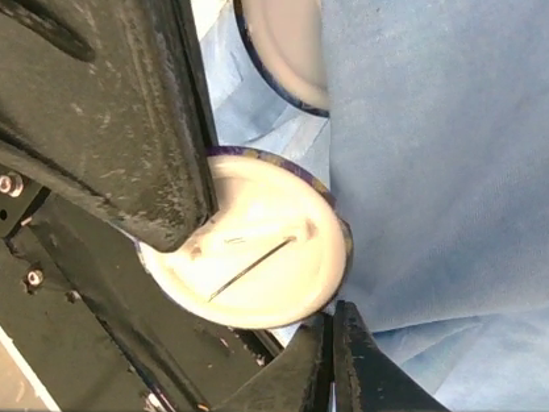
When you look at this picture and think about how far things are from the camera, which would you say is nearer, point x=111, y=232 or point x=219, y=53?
Point x=219, y=53 sits closer.
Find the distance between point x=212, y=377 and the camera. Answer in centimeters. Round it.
Its depth is about 29 cm.
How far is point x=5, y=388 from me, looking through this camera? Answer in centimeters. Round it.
35 cm or so.
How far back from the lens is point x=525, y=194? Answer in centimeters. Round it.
About 15 cm.
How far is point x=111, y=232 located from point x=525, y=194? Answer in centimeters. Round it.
23 cm or so.
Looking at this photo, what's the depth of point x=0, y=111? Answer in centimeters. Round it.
Close to 10 cm.
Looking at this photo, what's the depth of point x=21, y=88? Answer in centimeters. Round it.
The depth is 9 cm.
